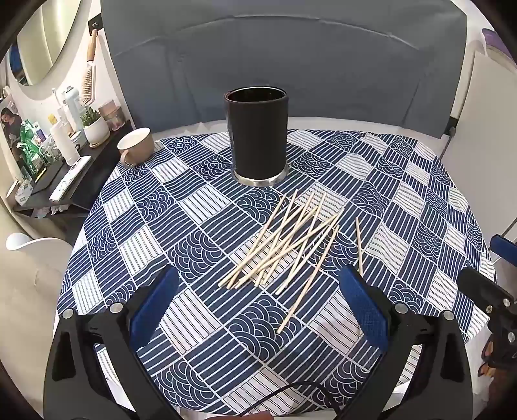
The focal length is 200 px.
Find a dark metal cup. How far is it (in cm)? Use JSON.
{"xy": [255, 110], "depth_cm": 26.4}
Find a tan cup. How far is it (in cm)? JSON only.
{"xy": [135, 146], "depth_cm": 39.7}
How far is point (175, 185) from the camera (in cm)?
39.0
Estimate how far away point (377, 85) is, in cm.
42.8
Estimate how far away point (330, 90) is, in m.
0.468
